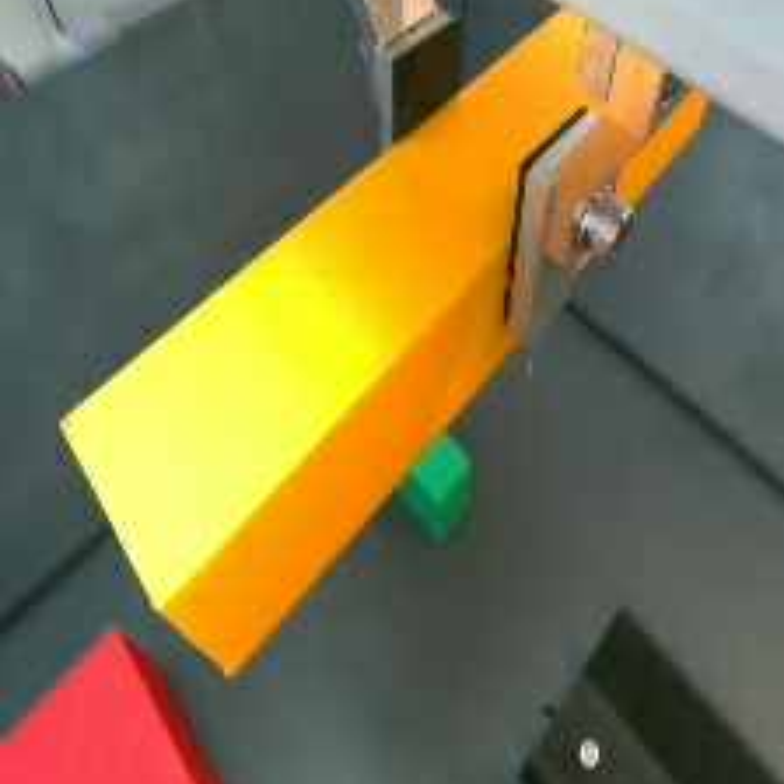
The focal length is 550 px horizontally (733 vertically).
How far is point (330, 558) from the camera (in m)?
0.136
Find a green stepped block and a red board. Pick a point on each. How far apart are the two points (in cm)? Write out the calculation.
Green stepped block: pixel (435, 488), depth ≈ 33.8 cm
Red board: pixel (113, 729), depth ≈ 26.9 cm
Offset in the image plane ≈ 17.8 cm
Depth offset = 33.8 − 26.9 = 6.9 cm
Straight-line distance = √(offset in the image plane² + depth offset²) = √(17.8² + 6.9²) = 19.1 cm
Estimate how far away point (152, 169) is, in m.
0.378
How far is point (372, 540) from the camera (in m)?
0.371
